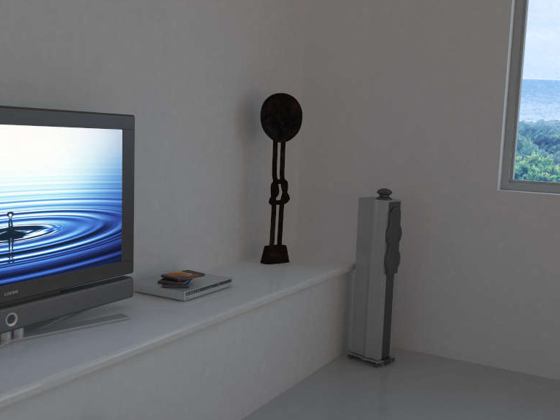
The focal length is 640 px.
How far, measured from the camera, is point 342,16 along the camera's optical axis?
4.68 meters

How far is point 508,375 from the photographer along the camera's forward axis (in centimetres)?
417

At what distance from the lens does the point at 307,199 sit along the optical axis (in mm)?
4944

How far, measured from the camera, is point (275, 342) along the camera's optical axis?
3.65 m

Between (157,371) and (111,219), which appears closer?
(157,371)

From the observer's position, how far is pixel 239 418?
338 cm

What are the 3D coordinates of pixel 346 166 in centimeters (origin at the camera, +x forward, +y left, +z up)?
(476, -49, 32)

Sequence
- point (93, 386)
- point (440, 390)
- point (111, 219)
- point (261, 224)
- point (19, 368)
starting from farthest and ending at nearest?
point (261, 224) → point (440, 390) → point (111, 219) → point (93, 386) → point (19, 368)

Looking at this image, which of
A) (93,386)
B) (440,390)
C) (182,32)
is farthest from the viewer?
(440,390)

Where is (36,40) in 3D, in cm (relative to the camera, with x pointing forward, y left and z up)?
(280, 105, 73)

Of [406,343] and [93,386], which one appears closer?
[93,386]

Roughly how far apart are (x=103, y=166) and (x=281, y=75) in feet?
6.76

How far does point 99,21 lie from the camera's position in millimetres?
3102

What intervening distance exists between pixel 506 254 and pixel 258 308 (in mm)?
1810

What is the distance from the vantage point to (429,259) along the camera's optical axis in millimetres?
4495

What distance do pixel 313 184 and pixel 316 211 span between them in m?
0.21

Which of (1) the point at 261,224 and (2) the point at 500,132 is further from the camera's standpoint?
(1) the point at 261,224

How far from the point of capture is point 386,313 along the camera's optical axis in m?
4.26

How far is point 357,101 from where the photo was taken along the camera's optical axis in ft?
15.3

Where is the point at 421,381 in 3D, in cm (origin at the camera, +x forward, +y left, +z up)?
(401, -89, -108)

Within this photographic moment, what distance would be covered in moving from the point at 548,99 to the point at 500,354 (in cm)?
172

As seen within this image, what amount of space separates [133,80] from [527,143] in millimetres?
2565

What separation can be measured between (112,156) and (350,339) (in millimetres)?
2413
